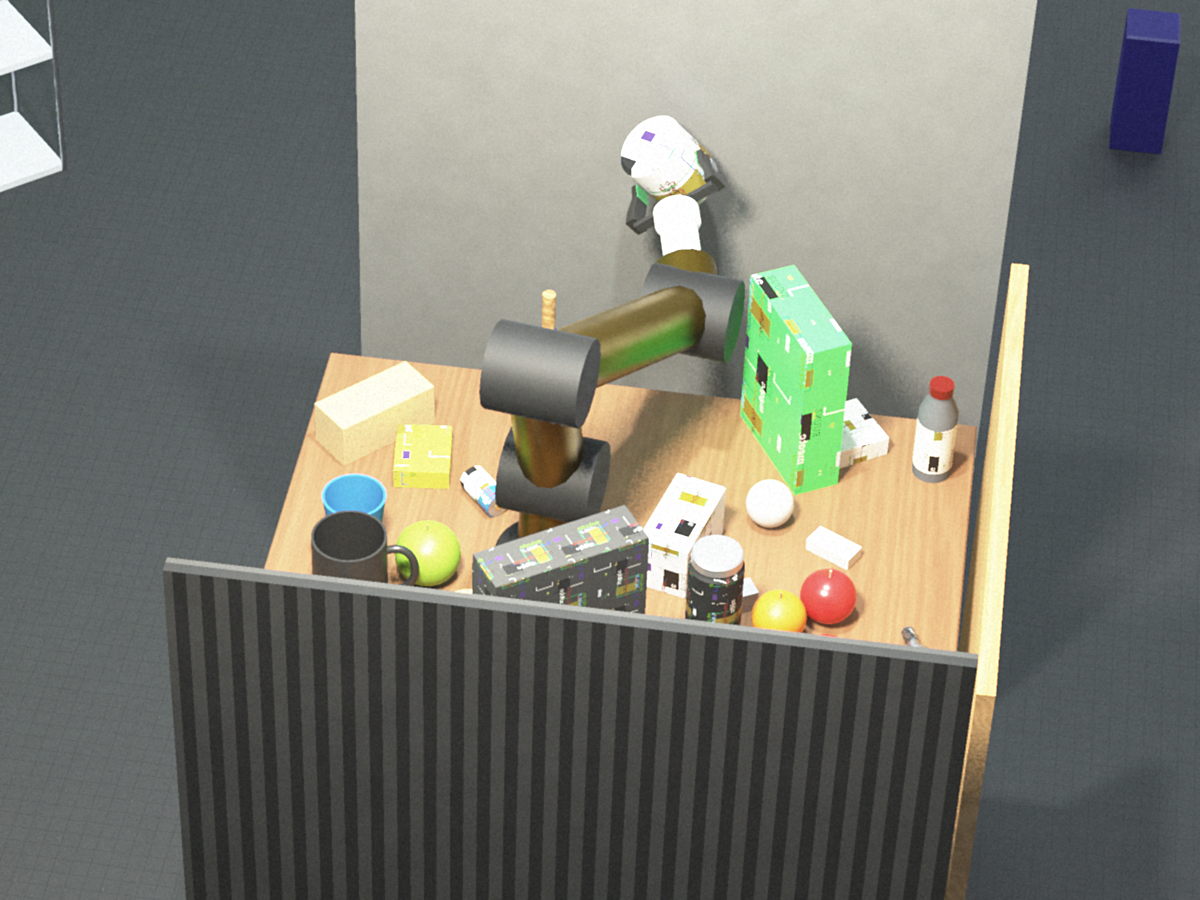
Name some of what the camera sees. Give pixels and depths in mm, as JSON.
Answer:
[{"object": "battery", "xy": [481, 489], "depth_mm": 4211}, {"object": "bottle", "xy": [936, 432], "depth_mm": 4235}]

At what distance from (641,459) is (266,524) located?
50.12 inches

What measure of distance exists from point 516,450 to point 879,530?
0.503 metres

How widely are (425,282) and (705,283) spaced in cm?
59.3

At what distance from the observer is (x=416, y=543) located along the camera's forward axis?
4.082 metres

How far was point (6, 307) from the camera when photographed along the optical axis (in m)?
5.817

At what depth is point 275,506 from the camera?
17.954 ft

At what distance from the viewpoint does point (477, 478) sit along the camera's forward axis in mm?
4222

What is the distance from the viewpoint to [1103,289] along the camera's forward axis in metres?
5.943

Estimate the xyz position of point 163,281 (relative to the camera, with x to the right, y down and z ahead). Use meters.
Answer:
(-0.730, -0.282, 5.881)

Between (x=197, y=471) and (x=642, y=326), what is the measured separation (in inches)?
65.39

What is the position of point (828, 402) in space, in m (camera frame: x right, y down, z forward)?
(0.272, -0.057, 4.183)

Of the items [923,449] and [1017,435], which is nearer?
[923,449]

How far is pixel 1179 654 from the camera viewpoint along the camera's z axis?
5287 mm

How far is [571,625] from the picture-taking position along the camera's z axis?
11.742ft

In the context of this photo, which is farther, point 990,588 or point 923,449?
point 923,449

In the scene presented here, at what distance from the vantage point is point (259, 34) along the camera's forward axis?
642.9 cm

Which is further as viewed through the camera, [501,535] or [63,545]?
[63,545]
